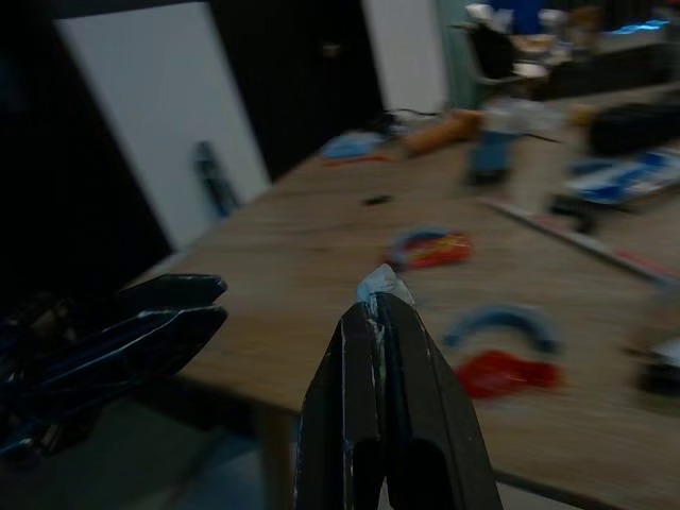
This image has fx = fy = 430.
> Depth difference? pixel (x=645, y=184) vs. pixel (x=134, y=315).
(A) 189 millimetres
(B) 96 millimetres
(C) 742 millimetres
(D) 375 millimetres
(A) 189 millimetres
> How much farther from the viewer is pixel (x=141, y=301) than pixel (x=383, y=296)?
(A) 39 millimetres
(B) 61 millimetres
(B) 61 millimetres
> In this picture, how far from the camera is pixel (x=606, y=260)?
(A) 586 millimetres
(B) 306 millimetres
(B) 306 millimetres
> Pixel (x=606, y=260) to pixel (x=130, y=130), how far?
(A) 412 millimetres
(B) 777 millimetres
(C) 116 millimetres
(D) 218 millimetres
(B) 777 millimetres
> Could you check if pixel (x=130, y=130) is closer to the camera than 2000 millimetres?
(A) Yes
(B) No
(A) Yes
